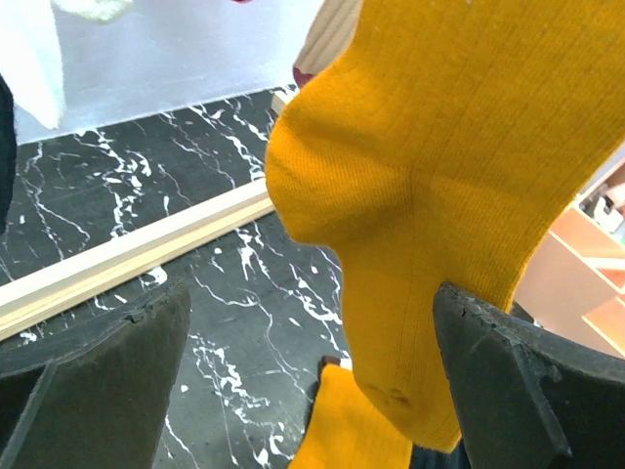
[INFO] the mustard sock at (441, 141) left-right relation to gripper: right
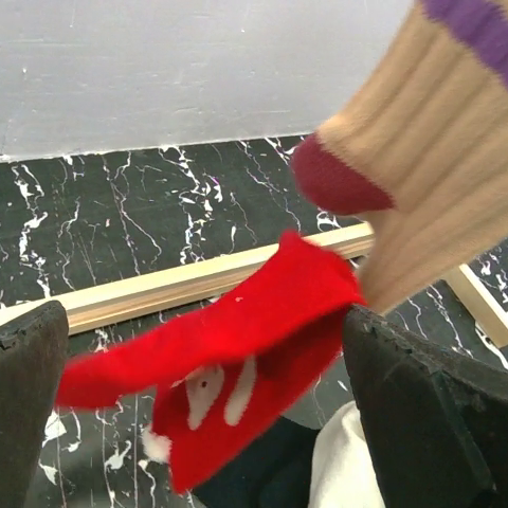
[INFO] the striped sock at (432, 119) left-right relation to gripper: right
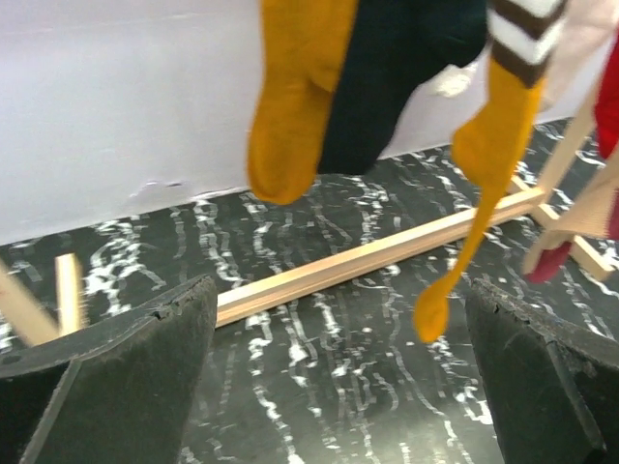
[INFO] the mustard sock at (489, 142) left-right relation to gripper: right
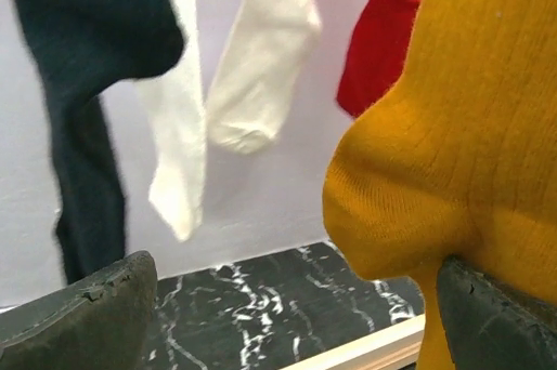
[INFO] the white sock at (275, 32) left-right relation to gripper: left
